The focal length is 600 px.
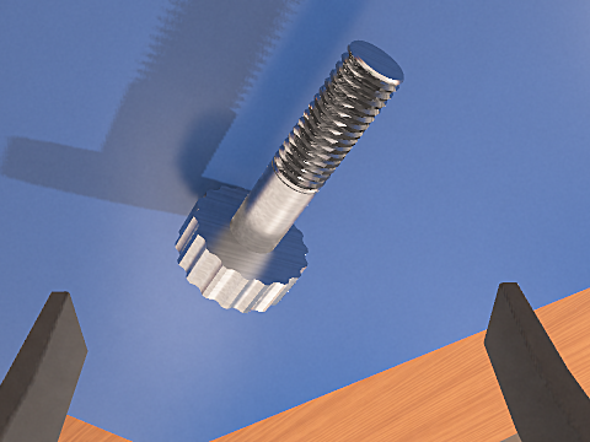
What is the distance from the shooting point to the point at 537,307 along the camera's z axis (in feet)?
1.106

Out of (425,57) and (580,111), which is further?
(580,111)

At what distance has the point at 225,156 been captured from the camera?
0.741 feet

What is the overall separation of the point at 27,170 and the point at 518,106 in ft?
0.605

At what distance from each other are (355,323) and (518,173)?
119 millimetres

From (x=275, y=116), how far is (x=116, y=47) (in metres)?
0.059

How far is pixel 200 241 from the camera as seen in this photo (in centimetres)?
20.9

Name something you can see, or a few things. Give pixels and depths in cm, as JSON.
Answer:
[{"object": "bolt", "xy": [251, 235], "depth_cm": 21.2}]

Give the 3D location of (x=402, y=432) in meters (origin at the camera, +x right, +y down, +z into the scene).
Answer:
(0.079, 0.156, 0.441)

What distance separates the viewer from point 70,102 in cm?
20.0

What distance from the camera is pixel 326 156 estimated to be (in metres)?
0.190

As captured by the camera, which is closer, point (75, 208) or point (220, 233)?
point (220, 233)

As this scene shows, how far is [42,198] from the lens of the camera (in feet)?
0.750

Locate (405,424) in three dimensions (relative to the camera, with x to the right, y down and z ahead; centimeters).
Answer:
(7.9, 14.6, 43.0)

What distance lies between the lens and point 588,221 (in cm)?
28.6

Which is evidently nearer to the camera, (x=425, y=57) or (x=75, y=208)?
(x=425, y=57)

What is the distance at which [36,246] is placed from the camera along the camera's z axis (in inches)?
9.72

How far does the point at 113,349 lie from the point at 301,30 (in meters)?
0.199
